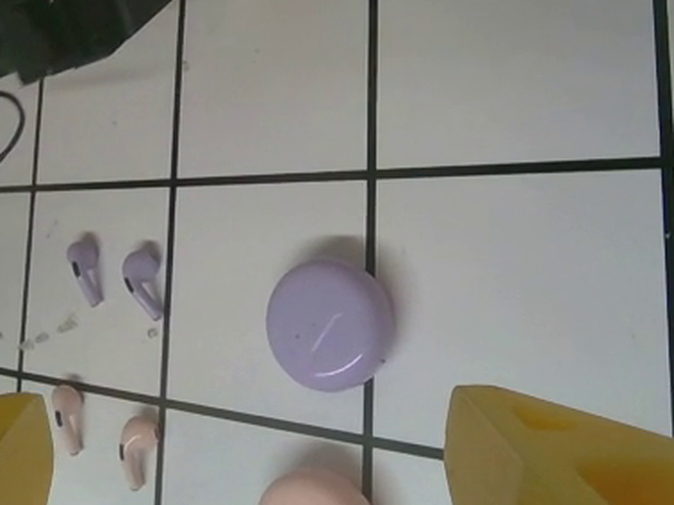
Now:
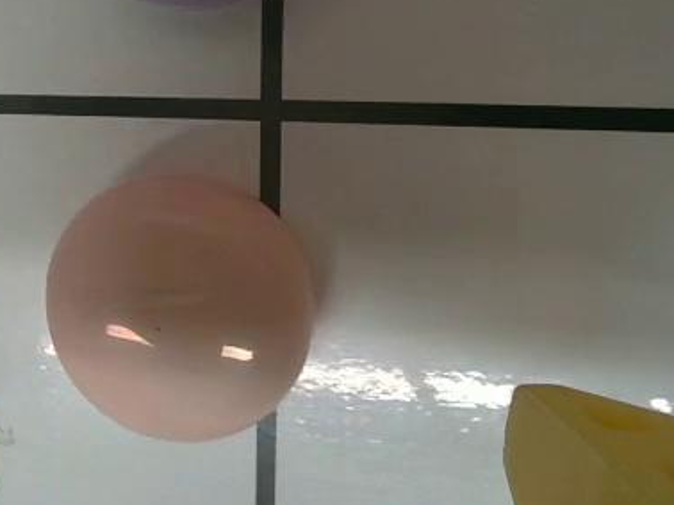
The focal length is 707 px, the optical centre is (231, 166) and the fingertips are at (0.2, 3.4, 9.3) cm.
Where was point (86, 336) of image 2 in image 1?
out of view
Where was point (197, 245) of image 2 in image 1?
out of view
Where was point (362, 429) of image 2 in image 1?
out of view
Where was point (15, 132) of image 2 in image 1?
[248, 433]
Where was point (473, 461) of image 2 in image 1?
out of view
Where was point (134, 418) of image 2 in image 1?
out of view
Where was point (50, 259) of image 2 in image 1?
[258, 503]
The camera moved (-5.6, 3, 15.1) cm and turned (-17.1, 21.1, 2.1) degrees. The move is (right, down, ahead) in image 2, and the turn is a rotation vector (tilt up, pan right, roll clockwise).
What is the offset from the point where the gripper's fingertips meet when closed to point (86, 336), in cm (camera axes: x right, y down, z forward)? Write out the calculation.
Same point in image 1: out of view, so can't triangulate
Depth: about 12.5 cm
Right of the camera = (x - centre x) * depth / focal length = (86 - 231) * 12.5 / 707 = -2.6 cm
Down from the camera = (y - centre y) * depth / focal length = (336 - 166) * 12.5 / 707 = 3.0 cm
Offset = (right, down, depth) - fingertips = (-2.6, 3.0, 12.5) - (0.2, 3.4, 9.3) = (-2.8, -0.4, 3.2) cm
Would closing now pinch that exact spot? no
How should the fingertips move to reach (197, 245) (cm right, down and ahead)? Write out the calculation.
Same point in image 1: out of view, so can't triangulate
Depth: about 12.1 cm
Right of the camera = (x - centre x) * depth / focal length = (197 - 231) * 12.1 / 707 = -0.6 cm
Down from the camera = (y - centre y) * depth / focal length = (245 - 166) * 12.1 / 707 = 1.4 cm
Offset = (right, down, depth) - fingertips = (-0.6, 1.4, 12.1) - (0.2, 3.4, 9.3) = (-0.8, -2.0, 2.8) cm
Would closing now pinch that exact spot? no
